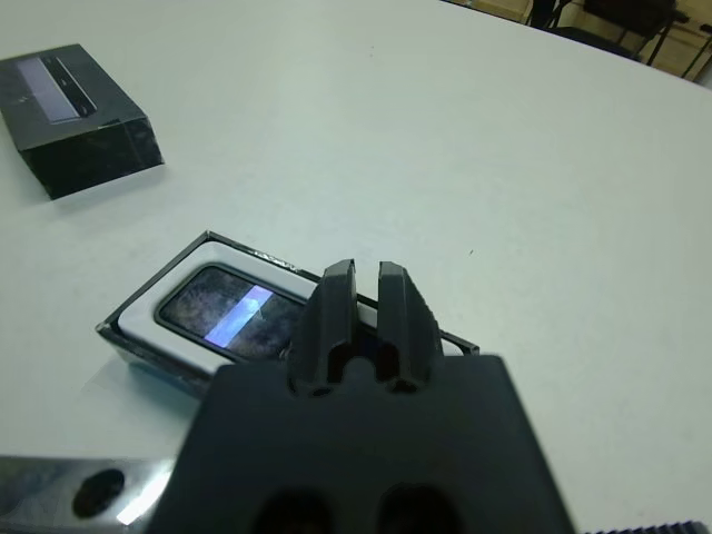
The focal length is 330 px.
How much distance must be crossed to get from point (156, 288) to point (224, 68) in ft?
0.713

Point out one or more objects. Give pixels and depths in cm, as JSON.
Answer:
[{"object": "white-lined box", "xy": [150, 315], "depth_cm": 9.8}]

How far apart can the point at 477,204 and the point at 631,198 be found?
0.107m

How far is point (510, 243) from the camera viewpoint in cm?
16.9

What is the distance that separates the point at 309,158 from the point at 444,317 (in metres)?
0.121

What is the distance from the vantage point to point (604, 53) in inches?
14.79

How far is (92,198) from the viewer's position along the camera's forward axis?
15.2 centimetres

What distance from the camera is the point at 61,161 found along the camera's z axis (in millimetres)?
141

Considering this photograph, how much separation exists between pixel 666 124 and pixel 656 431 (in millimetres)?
300

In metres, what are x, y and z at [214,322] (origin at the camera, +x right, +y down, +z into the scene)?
(-0.047, 0.011, 0.100)

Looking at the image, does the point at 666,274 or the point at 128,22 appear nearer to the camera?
the point at 666,274

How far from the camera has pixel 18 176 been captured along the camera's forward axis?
6.07 inches

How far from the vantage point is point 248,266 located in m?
0.113

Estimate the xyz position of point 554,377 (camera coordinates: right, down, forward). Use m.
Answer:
(0.072, 0.036, 0.127)

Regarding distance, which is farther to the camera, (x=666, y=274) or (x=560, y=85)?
(x=560, y=85)

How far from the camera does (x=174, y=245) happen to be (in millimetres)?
142

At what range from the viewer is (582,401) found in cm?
12.2

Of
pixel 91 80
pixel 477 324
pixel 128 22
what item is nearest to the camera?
pixel 477 324
